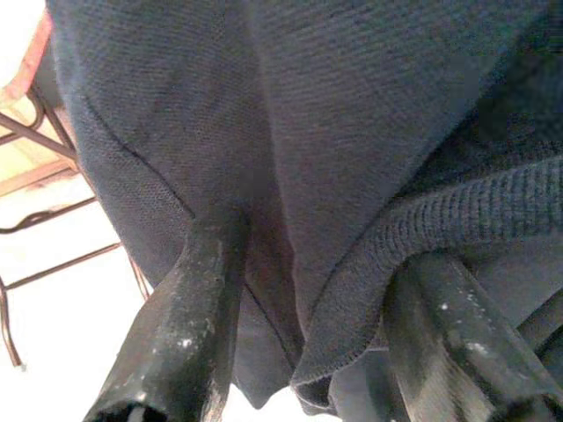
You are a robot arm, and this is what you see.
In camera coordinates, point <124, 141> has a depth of 8.5 centimetres.
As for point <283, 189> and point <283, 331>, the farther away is point <283, 331>.
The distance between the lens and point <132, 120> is 8.0 centimetres.
